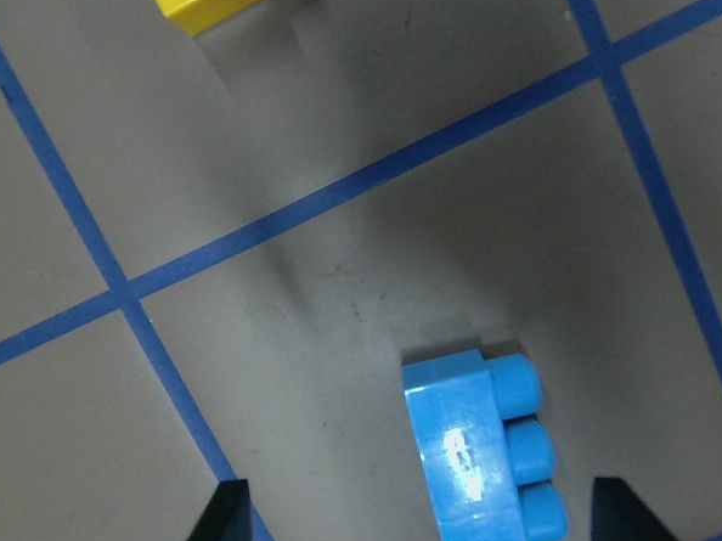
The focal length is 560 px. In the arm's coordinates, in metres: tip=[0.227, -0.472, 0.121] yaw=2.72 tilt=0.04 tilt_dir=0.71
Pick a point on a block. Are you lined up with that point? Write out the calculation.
Block: pixel (500, 508)
Going straight down, the gripper lands at: (414, 396)
Error right in the image ≈ 0.036 m
Error up in the image ≈ -0.052 m
Image right, in the arm's axes = (cos(yaw), sin(yaw)) = (cos(2.72), sin(2.72)) = (-0.912, 0.409)
Image up, in the arm's axes = (-sin(yaw), cos(yaw)) = (-0.409, -0.912)
Move = error right × image right + error up × image up = 0.036 × (-0.912, 0.409) + (-0.052) × (-0.409, -0.912) = (-0.012, 0.062) m
New position = tip + move = (0.227, -0.472) + (-0.012, 0.062) = (0.215, -0.410) m
Distance to move = √((-0.012)² + 0.062²) = 0.063 m
Lined up (within 0.02 m)? 0.063 ≥ 0.02, so no
